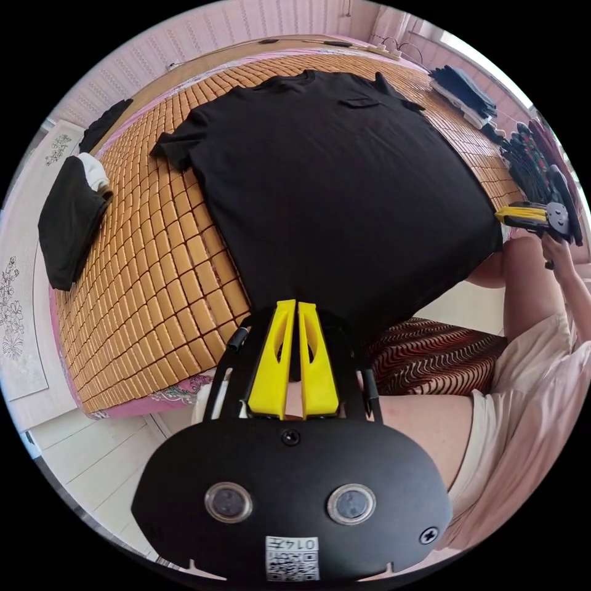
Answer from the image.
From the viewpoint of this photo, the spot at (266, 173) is 177 millimetres away.
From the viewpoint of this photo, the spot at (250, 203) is 176 millimetres away.
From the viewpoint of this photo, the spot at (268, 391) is 64 millimetres away.
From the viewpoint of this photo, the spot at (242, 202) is 176 millimetres away.
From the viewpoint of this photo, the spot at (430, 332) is 396 millimetres away.
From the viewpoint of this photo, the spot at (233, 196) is 176 millimetres away.
